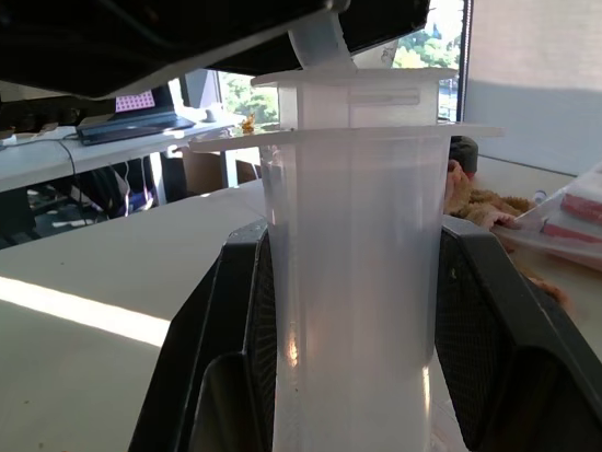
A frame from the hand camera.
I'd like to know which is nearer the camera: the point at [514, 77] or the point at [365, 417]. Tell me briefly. The point at [365, 417] sits closer.
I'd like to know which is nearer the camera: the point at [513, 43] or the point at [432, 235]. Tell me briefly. The point at [432, 235] sits closer.
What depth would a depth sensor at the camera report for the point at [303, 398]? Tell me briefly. Approximately 9.3 centimeters.
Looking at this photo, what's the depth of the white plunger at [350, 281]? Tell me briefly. Its depth is about 8.3 centimeters.
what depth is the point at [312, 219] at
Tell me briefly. That's 8.1 centimeters.
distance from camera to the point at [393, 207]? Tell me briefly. Estimated at 7.8 centimeters.
